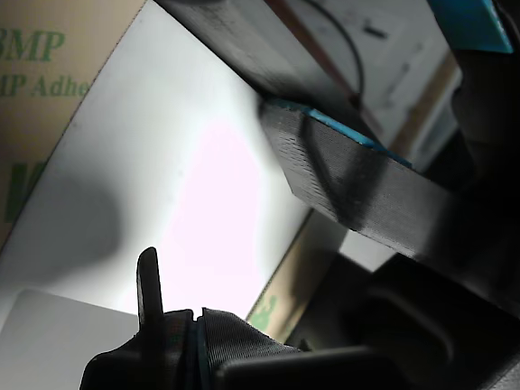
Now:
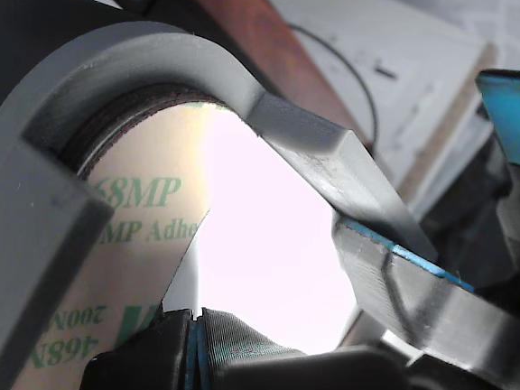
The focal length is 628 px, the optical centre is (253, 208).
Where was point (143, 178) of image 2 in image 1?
[24, 30]
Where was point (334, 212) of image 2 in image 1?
[255, 93]
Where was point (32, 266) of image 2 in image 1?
out of view
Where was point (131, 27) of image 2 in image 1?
out of view
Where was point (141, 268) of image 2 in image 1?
[29, 128]
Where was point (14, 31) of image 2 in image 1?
out of view
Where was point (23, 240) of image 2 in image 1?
out of view
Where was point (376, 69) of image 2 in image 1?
[365, 28]
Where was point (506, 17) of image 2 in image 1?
out of view
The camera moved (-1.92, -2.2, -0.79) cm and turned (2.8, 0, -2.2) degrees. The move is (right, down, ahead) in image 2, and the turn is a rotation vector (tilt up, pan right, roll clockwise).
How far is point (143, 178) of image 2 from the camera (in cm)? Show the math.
In image 1: (24, 30)
Lens distortion: too large to triangulate
Depth ≈ 10.3 cm
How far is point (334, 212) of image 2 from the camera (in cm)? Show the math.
In image 1: (255, 93)
Lens distortion: small
With the camera's turn undone = (255, 93) rotated by (-2.8, 0, 2.2) degrees = (259, 125)
Shift in y = 125 − 212 = -87 px
Pixels from centre = 125 − 208 = -83 px
Depth = (focal length × move down − pixels from centre × move ahead) ÷ shift = (628 × (-2.2) − (-83) × (-0.79)) ÷ (-87) = (-1381.6 − 65.57) ÷ (-87) = -1447.17 ÷ (-87) = 16.6 cm
